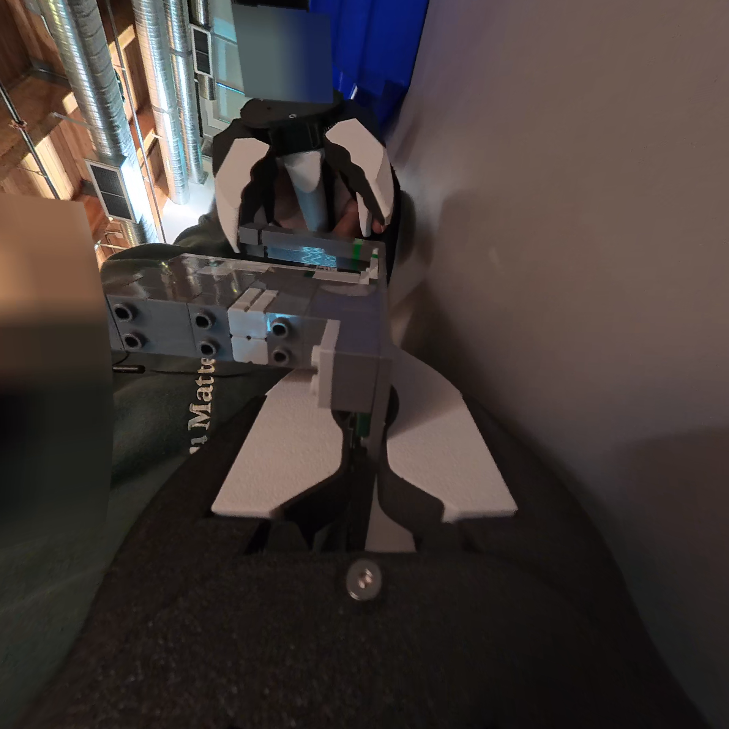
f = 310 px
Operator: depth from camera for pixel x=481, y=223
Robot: approx. 0.157 metres
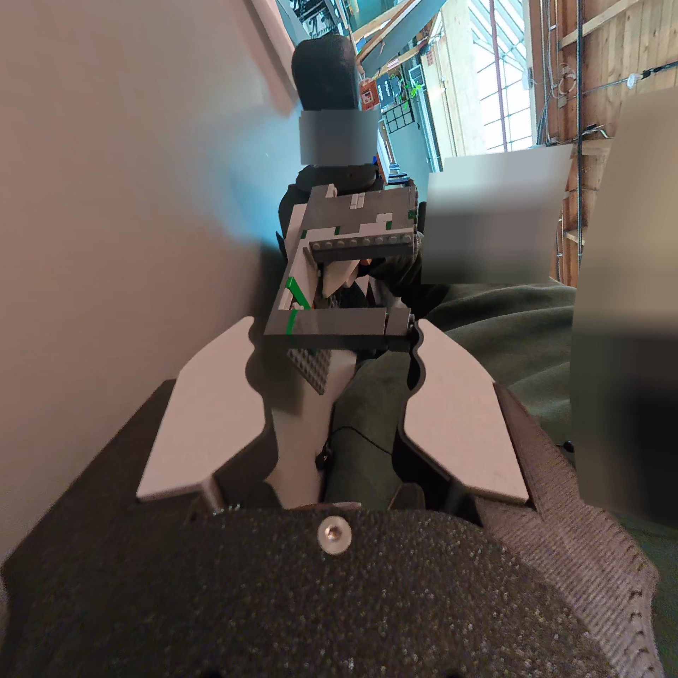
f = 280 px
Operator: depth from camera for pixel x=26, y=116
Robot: approx. 0.112 metres
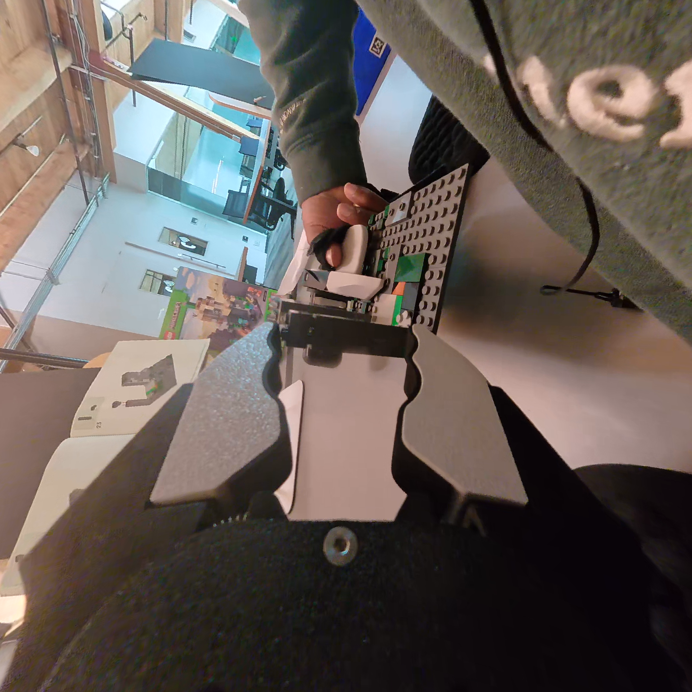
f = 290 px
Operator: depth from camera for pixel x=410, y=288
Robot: approx. 0.168 metres
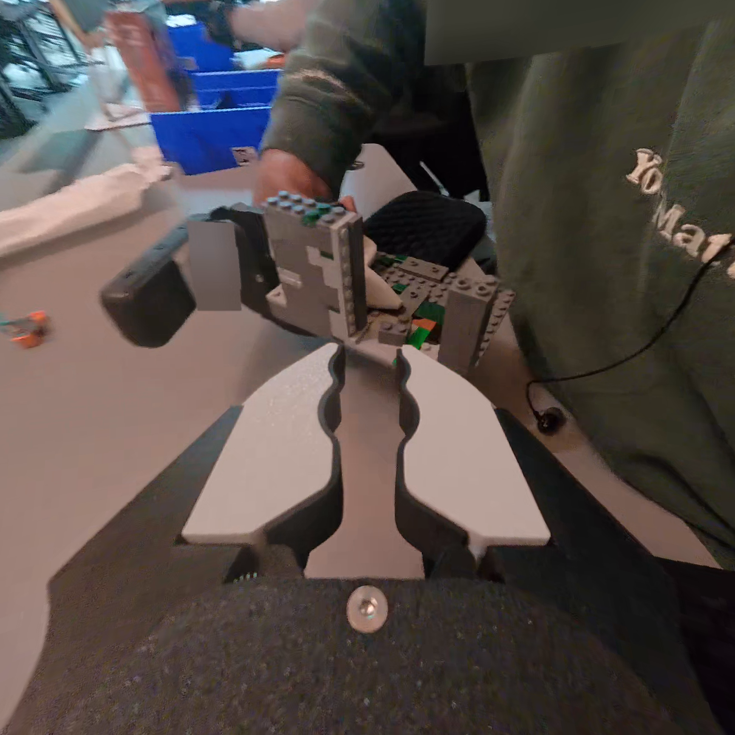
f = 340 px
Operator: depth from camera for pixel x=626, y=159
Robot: approx. 0.190 metres
